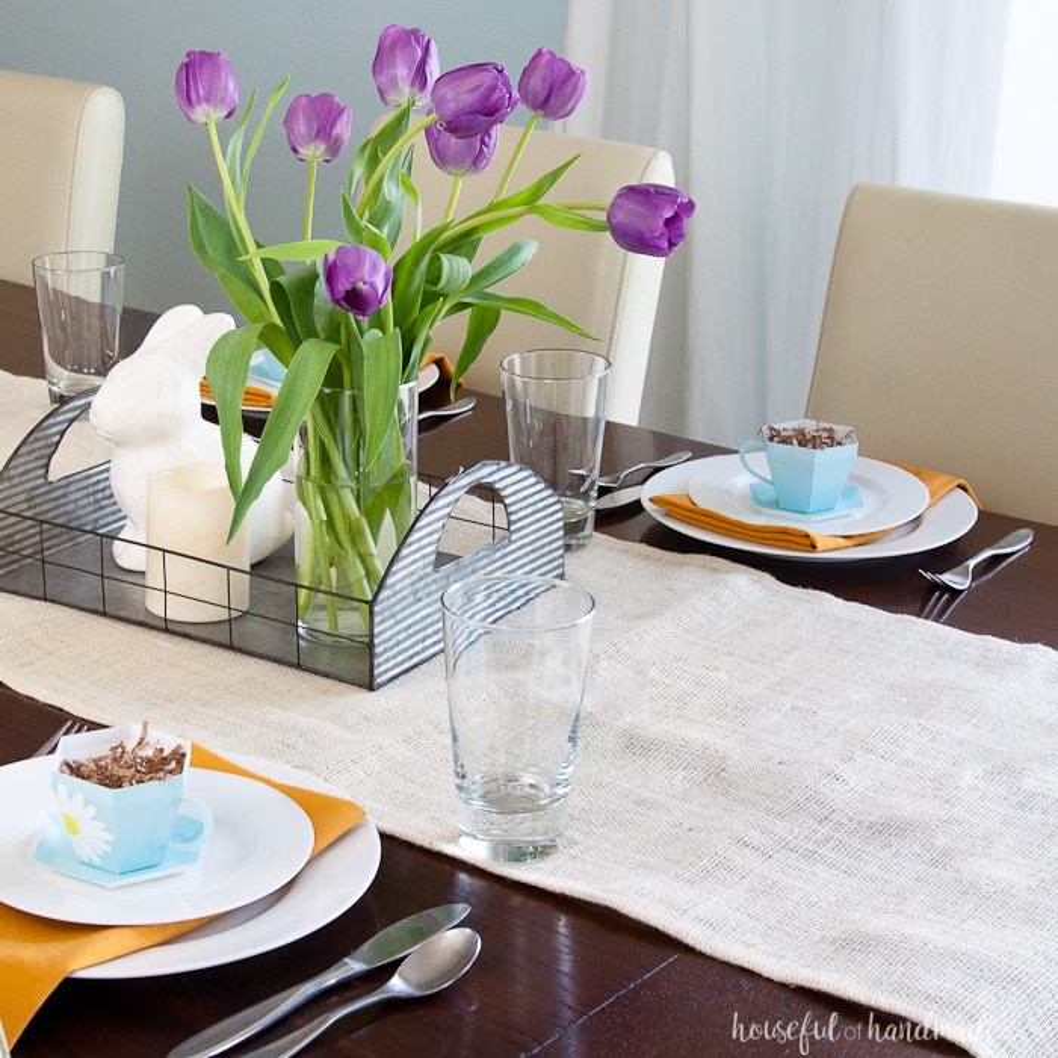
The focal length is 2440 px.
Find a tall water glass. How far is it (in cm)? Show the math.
Pixel: (514, 708)
Edge pixels: (511, 862), (517, 578)
Size in the image = √((517 - 511)² + (862 - 578)²) = 284 px
True size ≈ 16.8 cm
Distance = focal length · true size / size in the image = 2440 · 16.8 / 284 = 144.3 cm
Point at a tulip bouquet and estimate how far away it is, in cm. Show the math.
Pixel: (377, 280)
Edge pixels: (300, 615), (463, 67)
Size in the image = √((463 - 300)² + (615 - 67)²) = 572 px
True size ≈ 38.9 cm
Distance = focal length · true size / size in the image = 2440 · 38.9 / 572 = 165.9 cm
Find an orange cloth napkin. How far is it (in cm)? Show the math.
Pixel: (795, 532)
Edge pixels: (653, 502), (980, 502)
Size in the image = 980 - 653 = 327 px
True size ≈ 25.4 cm
Distance = focal length · true size / size in the image = 2440 · 25.4 / 327 = 189.5 cm
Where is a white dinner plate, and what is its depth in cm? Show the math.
Pixel: (890, 544)
Edge pixels: (643, 505), (966, 532)
Size in the image = √((966 - 643)² + (532 - 505)²) = 324 px
True size ≈ 25.5 cm
Distance = focal length · true size / size in the image = 2440 · 25.5 / 324 = 192.0 cm
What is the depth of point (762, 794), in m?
1.536
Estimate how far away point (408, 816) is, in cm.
150.0
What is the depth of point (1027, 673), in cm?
169.9
